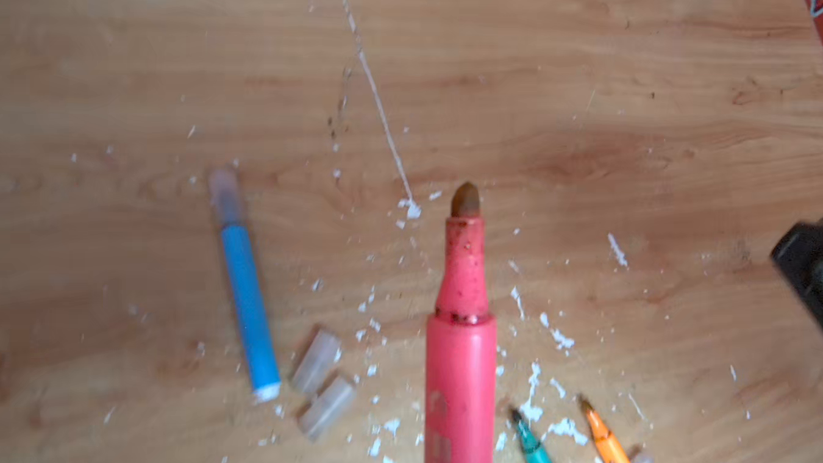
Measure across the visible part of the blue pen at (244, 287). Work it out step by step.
True span ≈ 13.9 cm
Opposite edges: (219, 169), (269, 399)
Span in pixels = √((269 − 219)² + (399 − 169)²) = 235 px
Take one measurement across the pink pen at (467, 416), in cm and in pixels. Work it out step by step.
True span ≈ 1.4 cm
Opposite edges: (426, 416), (493, 417)
Span in pixels = √((493 − 426)² + (417 − 416)²) = 67 px
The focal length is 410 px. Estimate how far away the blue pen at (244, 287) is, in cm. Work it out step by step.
Distance from the camera = focal length × true span ÷ span in pixels = 410 × 13.9 ÷ 235 = 24.3 cm
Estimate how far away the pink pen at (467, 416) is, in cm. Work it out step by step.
Distance from the camera = focal length × true span ÷ span in pixels = 410 × 1.4 ÷ 67 = 8.6 cm
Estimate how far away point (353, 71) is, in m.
0.311
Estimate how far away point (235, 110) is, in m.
0.279
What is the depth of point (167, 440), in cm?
22.8
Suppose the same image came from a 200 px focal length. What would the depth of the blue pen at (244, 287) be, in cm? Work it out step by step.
Distance from the camera = focal length × true span ÷ span in pixels = 200 × 13.9 ÷ 235 = 11.8 cm
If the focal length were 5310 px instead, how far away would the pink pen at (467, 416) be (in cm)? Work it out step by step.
Distance from the camera = focal length × true span ÷ span in pixels = 5310 × 1.4 ÷ 67 = 111.0 cm
